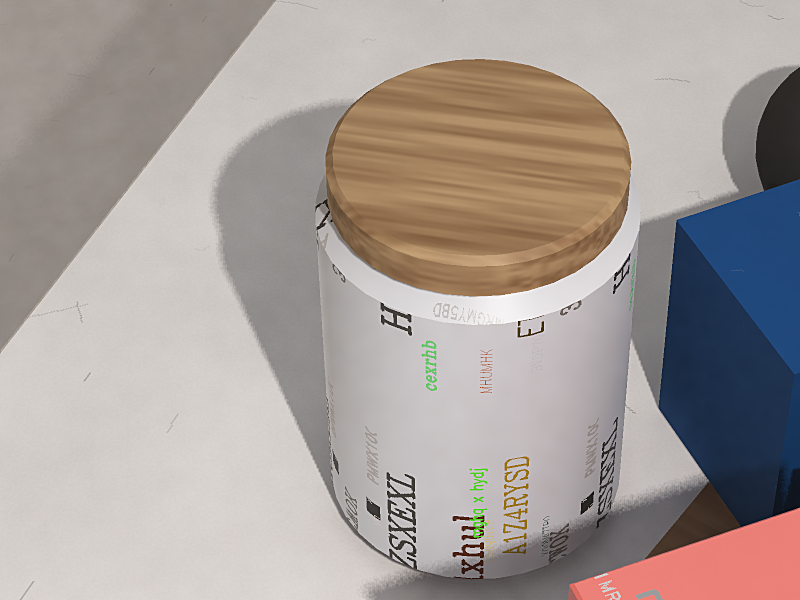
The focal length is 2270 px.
From the camera, the surface at <153, 346> is more distant than the jar seen at <476, 314> by 155 mm.
The direct distance between the surface at <433, 199> and the jar seen at <476, 314> works out to 33 mm.
The z-distance from the camera to the surface at <433, 199> is 600 mm.
The z-distance from the camera to the surface at <641, 543> is 690 mm.
Seen from the camera, the surface at <366, 468> lies at a depth of 660 mm.
From where the picture was taken, the surface at <482, 68> is about 637 mm away.
